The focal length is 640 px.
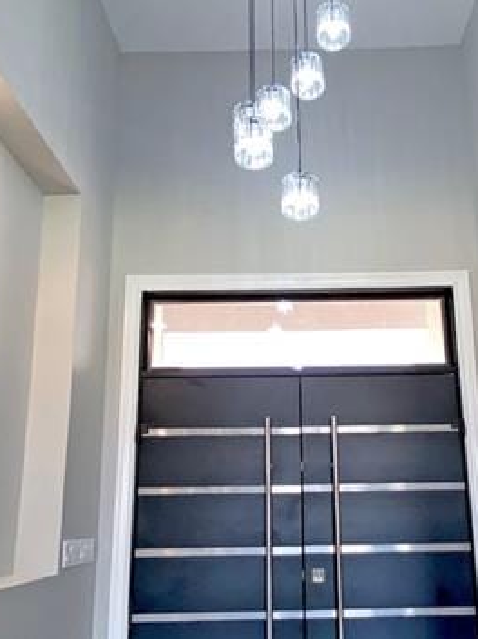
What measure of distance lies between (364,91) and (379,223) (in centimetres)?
81

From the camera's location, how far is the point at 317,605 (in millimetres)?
2836

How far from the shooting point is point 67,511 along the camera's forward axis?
2598 millimetres

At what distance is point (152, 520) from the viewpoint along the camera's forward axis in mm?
3047

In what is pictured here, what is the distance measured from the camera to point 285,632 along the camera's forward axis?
2.81 meters

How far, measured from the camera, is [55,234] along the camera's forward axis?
2.89 metres

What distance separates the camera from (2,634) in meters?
2.00

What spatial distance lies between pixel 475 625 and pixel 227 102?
3.00m

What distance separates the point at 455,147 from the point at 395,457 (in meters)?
1.72

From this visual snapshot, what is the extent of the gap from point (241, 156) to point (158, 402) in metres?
1.53

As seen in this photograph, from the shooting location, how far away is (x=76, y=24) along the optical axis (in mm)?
3060

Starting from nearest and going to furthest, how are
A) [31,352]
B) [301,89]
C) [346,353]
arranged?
[301,89] < [31,352] < [346,353]

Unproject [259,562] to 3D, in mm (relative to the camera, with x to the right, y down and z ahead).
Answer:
(102, 1154, 2928)

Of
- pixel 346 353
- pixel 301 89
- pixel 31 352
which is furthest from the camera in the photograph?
pixel 346 353

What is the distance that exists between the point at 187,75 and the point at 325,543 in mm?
2655

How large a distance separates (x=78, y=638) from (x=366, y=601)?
1284 millimetres

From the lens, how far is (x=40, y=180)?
2.82 meters

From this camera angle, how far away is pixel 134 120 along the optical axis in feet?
12.3

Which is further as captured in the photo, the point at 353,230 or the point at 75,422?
the point at 353,230

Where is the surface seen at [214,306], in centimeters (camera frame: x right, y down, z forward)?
(-12, -5, 345)

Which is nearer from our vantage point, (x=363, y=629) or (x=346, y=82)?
(x=363, y=629)

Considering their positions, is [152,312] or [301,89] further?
[152,312]

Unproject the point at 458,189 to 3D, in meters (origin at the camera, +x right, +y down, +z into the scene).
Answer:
(1.19, -0.69, 3.43)
